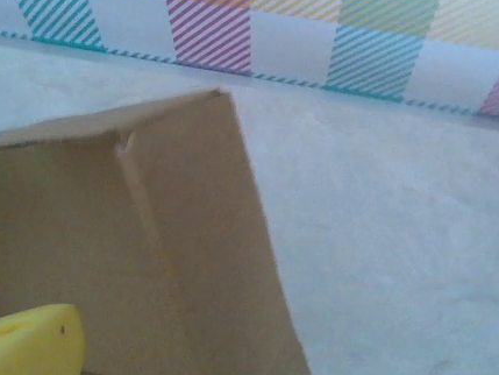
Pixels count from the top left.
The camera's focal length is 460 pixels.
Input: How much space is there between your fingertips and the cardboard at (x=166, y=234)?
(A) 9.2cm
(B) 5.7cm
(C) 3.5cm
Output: B
